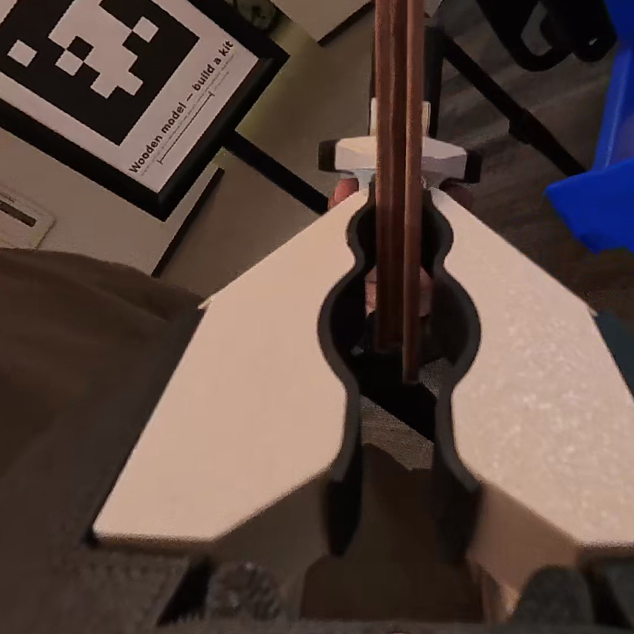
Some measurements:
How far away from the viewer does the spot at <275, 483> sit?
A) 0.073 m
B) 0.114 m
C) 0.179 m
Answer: A) 0.073 m
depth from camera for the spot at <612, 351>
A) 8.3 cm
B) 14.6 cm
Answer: A) 8.3 cm
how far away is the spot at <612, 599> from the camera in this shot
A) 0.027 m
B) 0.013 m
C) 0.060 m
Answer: C) 0.060 m
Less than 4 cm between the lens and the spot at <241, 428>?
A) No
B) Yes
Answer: A) No
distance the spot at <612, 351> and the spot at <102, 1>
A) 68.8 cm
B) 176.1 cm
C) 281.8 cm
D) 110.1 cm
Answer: A) 68.8 cm
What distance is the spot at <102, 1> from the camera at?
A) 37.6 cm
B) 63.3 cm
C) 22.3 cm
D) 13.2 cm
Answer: B) 63.3 cm
